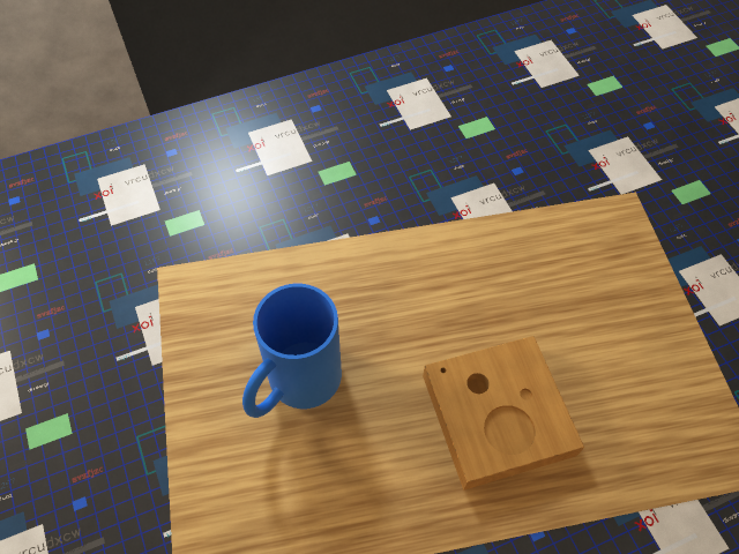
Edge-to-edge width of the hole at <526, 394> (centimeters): 1.0 cm
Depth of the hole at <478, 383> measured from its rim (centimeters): 1.5 cm
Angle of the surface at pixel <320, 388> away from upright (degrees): 0°
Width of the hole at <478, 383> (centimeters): 1.9 cm
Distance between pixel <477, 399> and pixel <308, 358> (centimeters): 15.8 cm
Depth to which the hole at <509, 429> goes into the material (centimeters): 0.4 cm
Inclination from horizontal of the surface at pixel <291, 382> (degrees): 90°
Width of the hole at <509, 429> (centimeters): 4.2 cm
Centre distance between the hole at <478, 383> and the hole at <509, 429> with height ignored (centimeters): 4.7 cm
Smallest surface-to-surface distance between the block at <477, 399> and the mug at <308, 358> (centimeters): 7.3 cm
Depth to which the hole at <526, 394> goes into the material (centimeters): 0.3 cm
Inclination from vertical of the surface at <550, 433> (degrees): 90°
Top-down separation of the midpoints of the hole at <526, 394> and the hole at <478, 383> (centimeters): 4.1 cm
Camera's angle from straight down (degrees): 31°
